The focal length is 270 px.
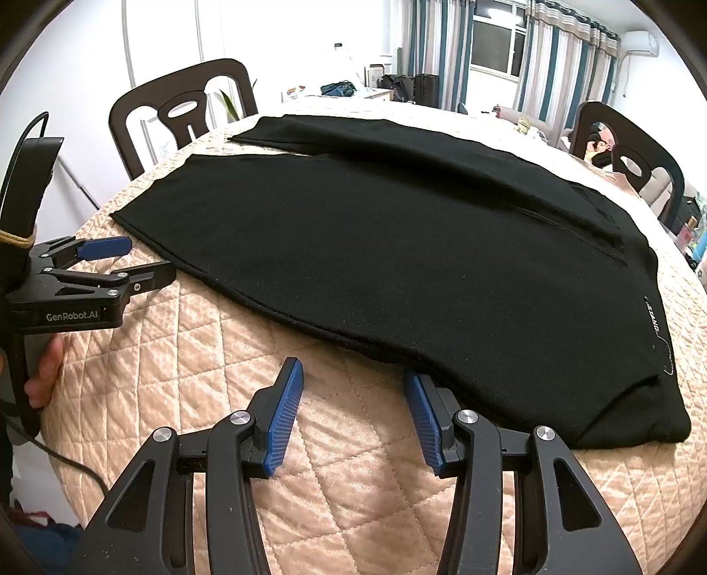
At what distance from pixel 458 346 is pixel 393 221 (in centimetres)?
10.5

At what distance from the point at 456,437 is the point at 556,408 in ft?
0.227

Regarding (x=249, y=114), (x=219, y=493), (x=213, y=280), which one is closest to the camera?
(x=219, y=493)

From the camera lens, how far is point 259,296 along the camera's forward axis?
0.479 ft

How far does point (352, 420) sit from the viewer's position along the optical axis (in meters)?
0.108

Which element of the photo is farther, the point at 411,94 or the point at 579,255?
the point at 411,94

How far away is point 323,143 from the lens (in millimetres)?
276

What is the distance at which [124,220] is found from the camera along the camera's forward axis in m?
0.221

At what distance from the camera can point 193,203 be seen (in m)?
0.224

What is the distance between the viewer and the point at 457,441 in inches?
2.80

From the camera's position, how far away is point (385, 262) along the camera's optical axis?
16.1cm

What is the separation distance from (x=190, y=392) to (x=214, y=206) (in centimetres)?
17.1

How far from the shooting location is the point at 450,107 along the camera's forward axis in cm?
310.5

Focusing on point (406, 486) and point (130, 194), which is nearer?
point (406, 486)

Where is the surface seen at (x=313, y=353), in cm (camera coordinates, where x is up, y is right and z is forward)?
(-2.8, -1.8, 12.9)

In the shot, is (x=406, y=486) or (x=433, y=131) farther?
(x=433, y=131)

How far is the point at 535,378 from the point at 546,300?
6.0cm

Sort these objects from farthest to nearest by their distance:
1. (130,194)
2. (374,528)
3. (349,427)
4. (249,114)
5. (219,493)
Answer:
(249,114)
(130,194)
(349,427)
(374,528)
(219,493)

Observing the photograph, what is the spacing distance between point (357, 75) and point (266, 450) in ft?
10.955

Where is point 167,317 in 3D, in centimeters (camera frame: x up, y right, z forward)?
(-1.4, -11.6, 14.2)

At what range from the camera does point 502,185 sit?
203mm

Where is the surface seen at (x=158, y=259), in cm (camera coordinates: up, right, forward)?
(2.9, -15.6, 17.8)

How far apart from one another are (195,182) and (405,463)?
32.7cm
